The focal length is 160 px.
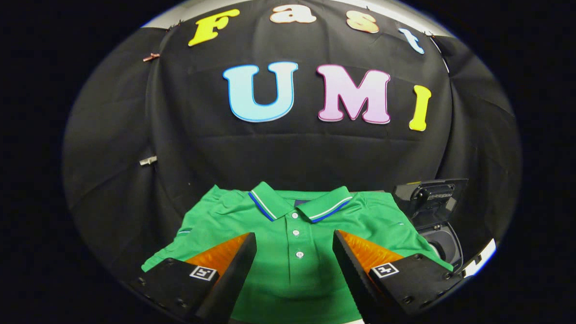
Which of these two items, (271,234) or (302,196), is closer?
(271,234)

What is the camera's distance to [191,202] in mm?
868

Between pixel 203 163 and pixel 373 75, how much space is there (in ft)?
3.317

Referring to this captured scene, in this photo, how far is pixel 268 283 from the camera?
124mm

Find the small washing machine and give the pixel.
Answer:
(441,235)

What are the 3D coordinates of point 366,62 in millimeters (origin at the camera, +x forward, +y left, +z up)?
(544, -364, 554)

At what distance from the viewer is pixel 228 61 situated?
1.802 feet

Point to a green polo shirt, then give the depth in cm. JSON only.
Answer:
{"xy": [290, 264], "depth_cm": 15.0}

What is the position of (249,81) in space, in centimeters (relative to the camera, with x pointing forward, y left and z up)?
(60.2, 17.1, 40.4)

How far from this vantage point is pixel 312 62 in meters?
0.570

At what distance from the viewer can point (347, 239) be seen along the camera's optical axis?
0.116m

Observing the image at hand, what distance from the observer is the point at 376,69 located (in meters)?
0.552

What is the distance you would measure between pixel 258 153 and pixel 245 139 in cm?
10.2

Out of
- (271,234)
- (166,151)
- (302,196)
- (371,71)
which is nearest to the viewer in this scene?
(271,234)

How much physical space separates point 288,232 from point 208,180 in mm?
761

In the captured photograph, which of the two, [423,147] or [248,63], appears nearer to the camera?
[248,63]

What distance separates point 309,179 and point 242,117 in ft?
1.583

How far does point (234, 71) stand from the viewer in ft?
1.887

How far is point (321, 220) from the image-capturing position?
0.222 metres
